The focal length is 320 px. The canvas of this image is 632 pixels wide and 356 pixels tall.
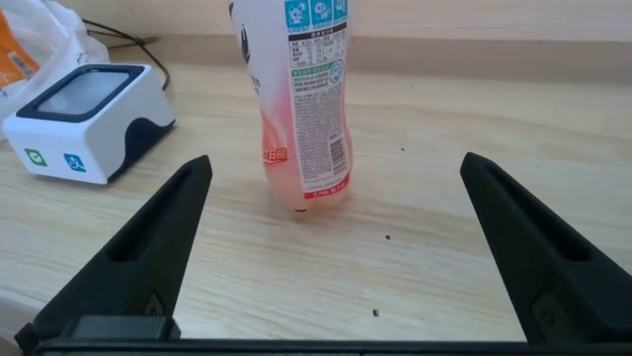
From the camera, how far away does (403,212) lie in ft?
0.804

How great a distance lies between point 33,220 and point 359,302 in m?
0.276

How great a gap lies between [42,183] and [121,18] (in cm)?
47.2

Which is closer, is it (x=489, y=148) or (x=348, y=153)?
(x=348, y=153)

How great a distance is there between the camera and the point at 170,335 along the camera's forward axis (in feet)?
0.198

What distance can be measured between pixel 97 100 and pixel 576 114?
45.9 centimetres

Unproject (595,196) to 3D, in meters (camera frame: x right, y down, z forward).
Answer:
(0.212, 0.015, 0.243)

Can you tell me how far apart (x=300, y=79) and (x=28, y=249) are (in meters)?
0.249

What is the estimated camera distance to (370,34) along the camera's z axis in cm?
50.9

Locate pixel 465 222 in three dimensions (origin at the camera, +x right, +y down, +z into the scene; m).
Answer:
(0.108, 0.033, 0.232)

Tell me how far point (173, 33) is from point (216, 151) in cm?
42.8

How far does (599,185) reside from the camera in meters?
0.251

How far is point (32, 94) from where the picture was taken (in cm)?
36.9

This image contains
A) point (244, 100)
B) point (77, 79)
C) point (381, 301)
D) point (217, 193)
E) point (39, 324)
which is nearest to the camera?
point (39, 324)

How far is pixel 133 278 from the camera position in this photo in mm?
70

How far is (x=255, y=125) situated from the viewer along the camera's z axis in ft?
1.162

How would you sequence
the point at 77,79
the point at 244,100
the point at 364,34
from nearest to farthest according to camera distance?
the point at 77,79
the point at 244,100
the point at 364,34

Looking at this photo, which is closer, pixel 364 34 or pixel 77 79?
pixel 77 79

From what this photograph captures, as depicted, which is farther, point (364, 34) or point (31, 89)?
point (364, 34)

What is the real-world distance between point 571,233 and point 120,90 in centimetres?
33.5

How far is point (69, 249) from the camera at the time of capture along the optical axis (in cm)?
24.4

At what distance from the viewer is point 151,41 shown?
60.3 cm

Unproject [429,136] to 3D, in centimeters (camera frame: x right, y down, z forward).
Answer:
(10.9, -3.8, 31.1)
